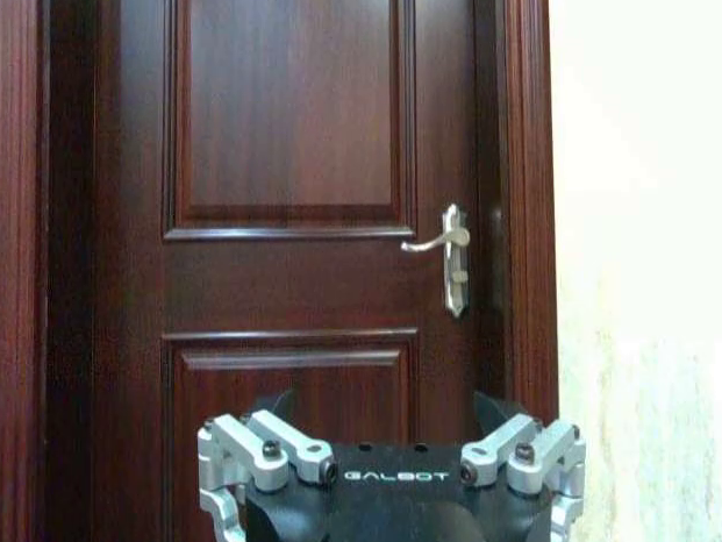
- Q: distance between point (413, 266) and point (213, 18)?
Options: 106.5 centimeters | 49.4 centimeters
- 49.4 centimeters
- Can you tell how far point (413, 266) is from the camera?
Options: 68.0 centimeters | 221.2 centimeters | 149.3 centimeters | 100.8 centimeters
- 68.0 centimeters
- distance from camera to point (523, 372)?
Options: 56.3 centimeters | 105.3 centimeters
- 56.3 centimeters
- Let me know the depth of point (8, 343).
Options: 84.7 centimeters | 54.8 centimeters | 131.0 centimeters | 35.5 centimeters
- 54.8 centimeters
